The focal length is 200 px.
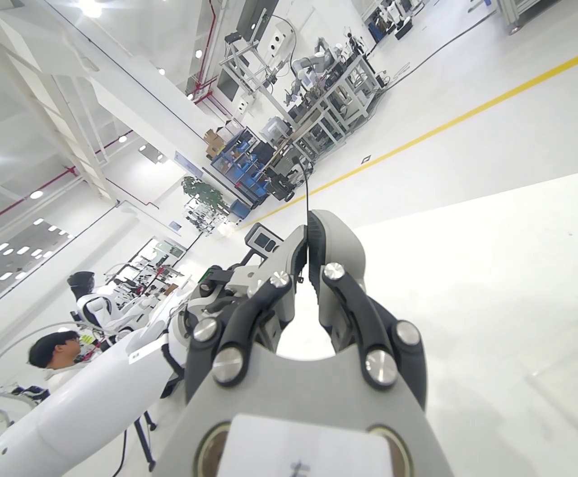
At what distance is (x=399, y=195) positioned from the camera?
1670 mm

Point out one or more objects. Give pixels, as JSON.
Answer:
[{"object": "tie", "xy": [307, 189]}]

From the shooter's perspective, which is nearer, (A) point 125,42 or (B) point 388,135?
(B) point 388,135

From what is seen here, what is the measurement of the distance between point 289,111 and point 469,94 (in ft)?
10.004

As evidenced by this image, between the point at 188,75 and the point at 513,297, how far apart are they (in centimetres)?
767.7

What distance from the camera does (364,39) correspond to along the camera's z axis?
4720mm

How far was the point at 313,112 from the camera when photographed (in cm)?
365.0

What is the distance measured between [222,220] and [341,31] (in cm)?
550.1

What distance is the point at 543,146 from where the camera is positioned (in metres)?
1.084

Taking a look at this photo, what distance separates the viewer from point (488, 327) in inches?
9.39

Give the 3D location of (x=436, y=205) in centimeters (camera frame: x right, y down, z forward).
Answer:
(86.9, -11.7, 133.3)

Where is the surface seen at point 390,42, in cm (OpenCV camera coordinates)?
(199.2, -427.3, 474.3)

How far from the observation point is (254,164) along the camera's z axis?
481.8cm

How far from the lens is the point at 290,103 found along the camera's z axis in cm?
386.8

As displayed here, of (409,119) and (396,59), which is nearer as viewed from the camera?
(409,119)

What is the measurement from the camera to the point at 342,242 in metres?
0.100

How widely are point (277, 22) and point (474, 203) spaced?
6295 mm

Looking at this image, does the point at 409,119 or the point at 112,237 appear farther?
the point at 112,237
